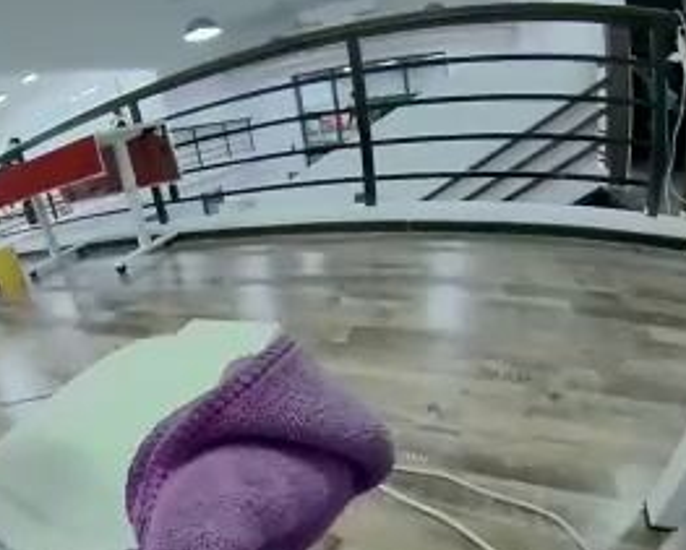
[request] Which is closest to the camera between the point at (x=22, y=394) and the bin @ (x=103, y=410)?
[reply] the bin @ (x=103, y=410)
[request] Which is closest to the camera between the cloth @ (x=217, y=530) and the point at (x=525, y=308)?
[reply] the cloth @ (x=217, y=530)
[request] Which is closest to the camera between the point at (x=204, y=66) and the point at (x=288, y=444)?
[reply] the point at (x=288, y=444)
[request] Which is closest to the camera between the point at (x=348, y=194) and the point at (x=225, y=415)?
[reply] the point at (x=225, y=415)
